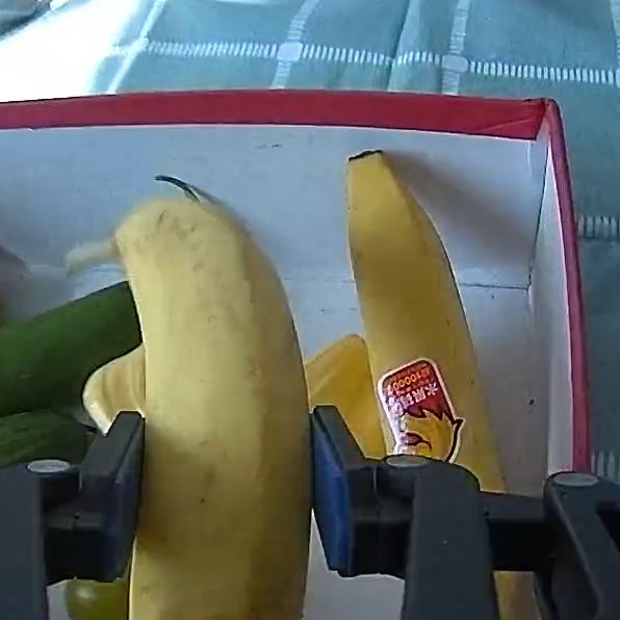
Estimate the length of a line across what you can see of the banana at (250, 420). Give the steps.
Actual size ≈ 2.6 cm
Opposite edges: (147, 424), (306, 418)
Apparent size = sqrt((306 - 147)^2 + (424 - 418)^2) = 159 px
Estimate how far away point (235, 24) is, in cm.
43.6
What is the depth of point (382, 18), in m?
0.418
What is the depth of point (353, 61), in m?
0.394
